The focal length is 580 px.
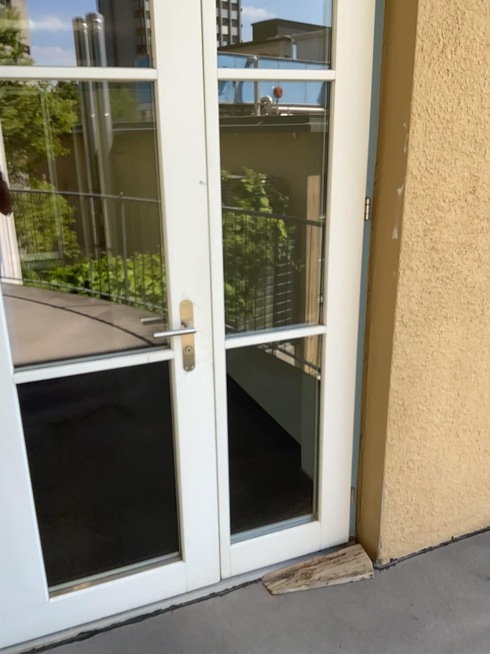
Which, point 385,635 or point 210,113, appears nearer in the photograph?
point 210,113

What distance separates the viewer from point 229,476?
273cm

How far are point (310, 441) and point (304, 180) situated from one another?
4.08ft

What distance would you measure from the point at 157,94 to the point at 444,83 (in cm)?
84

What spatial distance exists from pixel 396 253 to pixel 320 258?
0.23 meters

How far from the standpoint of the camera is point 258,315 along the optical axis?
2954 mm

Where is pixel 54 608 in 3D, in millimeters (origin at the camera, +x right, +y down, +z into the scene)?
(-605, 894, 1836)

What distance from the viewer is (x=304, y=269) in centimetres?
282

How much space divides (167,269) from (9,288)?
44 centimetres

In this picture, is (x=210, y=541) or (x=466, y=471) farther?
(x=466, y=471)

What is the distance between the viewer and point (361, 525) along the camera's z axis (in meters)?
2.19

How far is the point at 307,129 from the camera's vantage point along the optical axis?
2.60m

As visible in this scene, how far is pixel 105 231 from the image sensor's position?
4676 millimetres

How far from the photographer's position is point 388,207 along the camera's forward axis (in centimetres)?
181

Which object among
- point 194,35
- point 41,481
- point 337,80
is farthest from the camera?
point 41,481

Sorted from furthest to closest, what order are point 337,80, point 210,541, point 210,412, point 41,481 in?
point 41,481 > point 210,541 > point 210,412 > point 337,80

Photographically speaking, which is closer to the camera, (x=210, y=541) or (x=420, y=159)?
(x=420, y=159)

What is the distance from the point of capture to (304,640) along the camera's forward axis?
185cm

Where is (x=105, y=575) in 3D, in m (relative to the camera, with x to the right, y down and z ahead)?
(-0.47, 0.84, 1.94)

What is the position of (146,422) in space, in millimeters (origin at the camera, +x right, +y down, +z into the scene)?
(-543, 526, 3172)

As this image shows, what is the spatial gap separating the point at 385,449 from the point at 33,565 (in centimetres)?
122

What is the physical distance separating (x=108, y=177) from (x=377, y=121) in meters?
3.22

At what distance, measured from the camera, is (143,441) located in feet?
10.0
